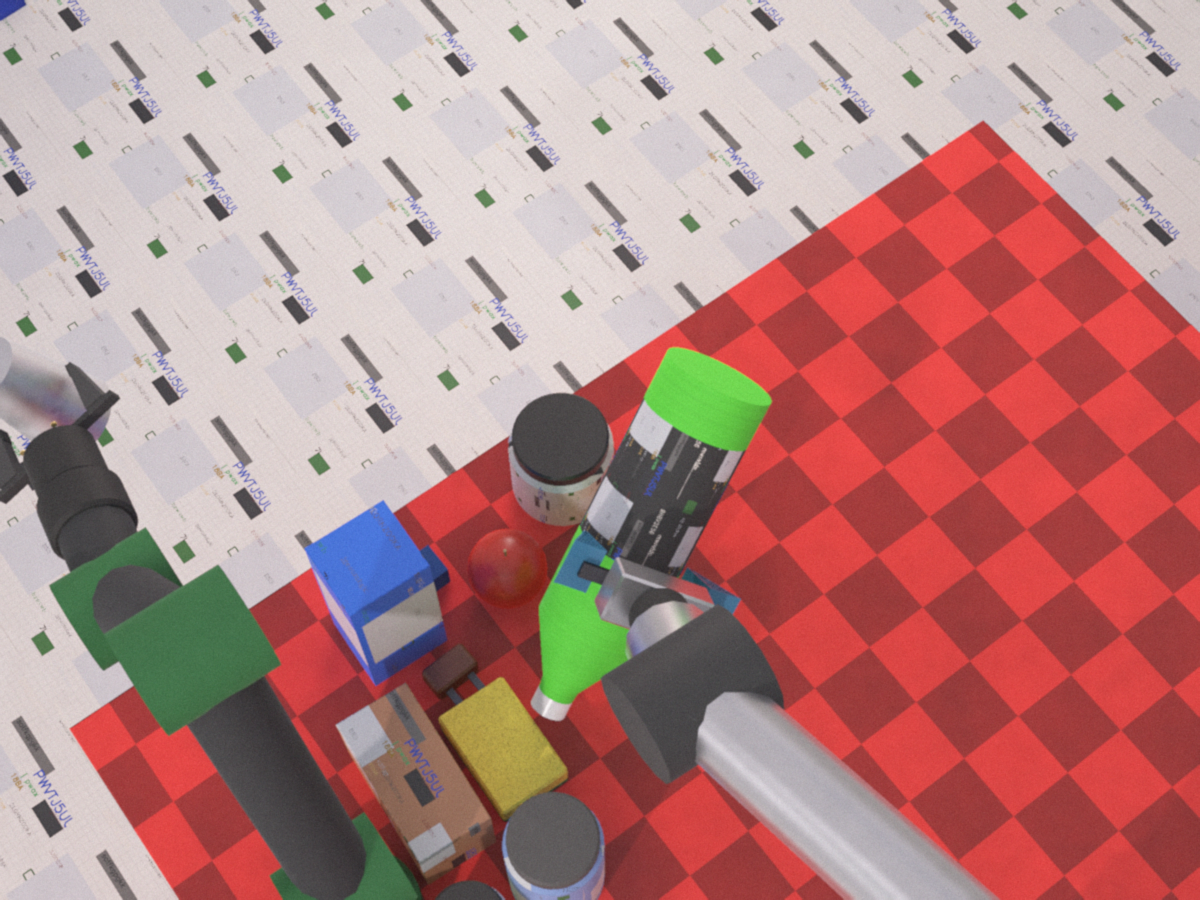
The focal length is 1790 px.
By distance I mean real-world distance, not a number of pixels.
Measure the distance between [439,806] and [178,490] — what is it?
0.998 metres

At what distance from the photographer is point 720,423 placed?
132.1cm

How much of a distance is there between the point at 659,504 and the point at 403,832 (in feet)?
1.032

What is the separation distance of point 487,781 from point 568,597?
0.551 ft

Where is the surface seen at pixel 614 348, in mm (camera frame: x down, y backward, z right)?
(-132, -2329, 19)

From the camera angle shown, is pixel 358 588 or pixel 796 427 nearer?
pixel 358 588

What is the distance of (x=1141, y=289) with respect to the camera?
164.5 cm

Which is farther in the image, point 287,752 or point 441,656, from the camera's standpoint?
point 441,656

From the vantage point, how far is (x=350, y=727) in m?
1.386

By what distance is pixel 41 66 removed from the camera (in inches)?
99.30

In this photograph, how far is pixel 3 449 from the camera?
4.716 feet

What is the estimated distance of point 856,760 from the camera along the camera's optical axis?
145.7 centimetres

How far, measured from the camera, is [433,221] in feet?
7.914

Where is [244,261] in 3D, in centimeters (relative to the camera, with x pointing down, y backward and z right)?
(-25.2, -238.6, -47.4)

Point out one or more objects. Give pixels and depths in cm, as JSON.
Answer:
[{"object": "jar", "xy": [559, 457], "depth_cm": 146.8}, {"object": "box", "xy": [417, 783], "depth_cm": 136.7}]

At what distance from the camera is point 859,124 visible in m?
2.479

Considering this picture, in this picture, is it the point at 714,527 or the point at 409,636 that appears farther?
the point at 714,527

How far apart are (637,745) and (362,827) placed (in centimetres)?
21.9
